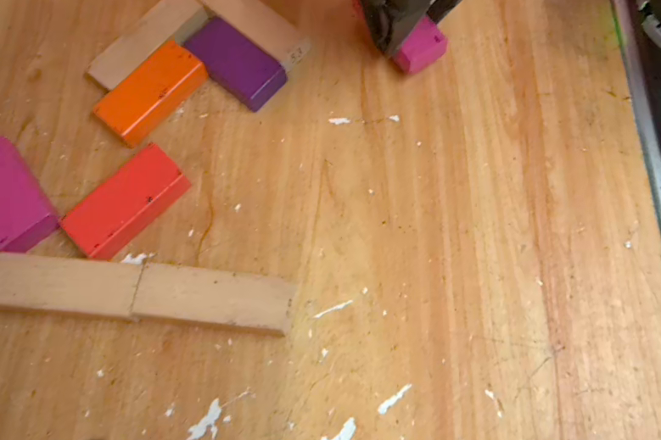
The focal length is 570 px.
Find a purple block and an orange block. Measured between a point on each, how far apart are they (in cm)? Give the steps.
Purple block: pixel (237, 60), depth ≈ 34.7 cm
Orange block: pixel (150, 91), depth ≈ 33.5 cm
Offset in the image plane ≈ 5.1 cm
Depth offset = 34.7 - 33.5 = 1.2 cm
Total distance = √(offset in the image plane² + depth offset²) = √(5.1² + 1.2²) = 5.2 cm
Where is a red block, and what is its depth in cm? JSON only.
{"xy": [124, 199], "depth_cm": 30.4}
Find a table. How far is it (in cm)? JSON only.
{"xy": [459, 269], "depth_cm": 30.6}
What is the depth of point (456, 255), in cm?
31.0
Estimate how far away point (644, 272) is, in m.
0.308
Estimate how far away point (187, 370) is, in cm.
28.1
